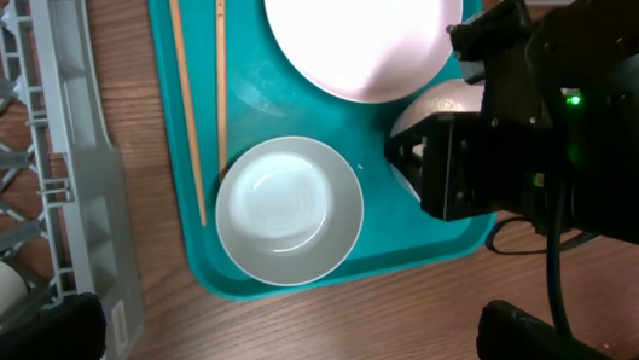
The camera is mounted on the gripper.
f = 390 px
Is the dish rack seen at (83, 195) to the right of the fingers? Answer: No
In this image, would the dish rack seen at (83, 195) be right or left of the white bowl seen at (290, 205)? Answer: Left
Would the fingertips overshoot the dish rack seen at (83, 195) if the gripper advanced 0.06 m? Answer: No
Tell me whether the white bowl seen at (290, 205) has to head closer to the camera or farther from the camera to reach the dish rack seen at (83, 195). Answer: Closer
